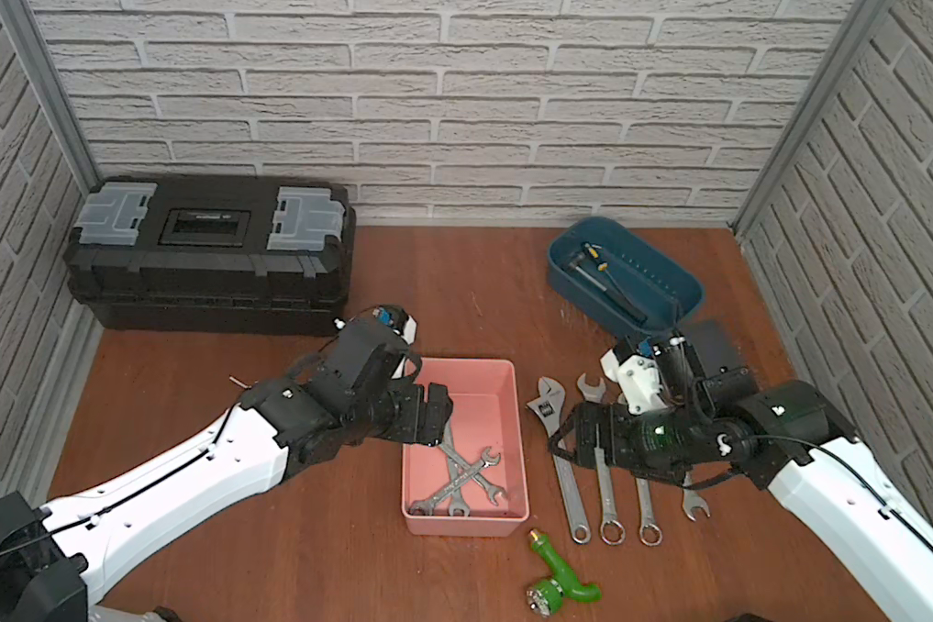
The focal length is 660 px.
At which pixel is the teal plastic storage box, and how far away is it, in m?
(643, 297), 1.142 m
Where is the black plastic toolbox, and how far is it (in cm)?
(283, 254), 93.0 cm
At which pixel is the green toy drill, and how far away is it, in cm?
(545, 598), 79.2 cm
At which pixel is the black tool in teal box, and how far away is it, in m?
(588, 259), 1.170 m
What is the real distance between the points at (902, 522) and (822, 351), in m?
0.674
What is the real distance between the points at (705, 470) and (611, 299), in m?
0.309
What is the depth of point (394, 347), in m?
0.624
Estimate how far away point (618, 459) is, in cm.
65.6
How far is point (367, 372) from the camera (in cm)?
61.4
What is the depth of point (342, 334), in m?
0.620
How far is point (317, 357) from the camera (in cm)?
63.4
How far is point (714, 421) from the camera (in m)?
0.559
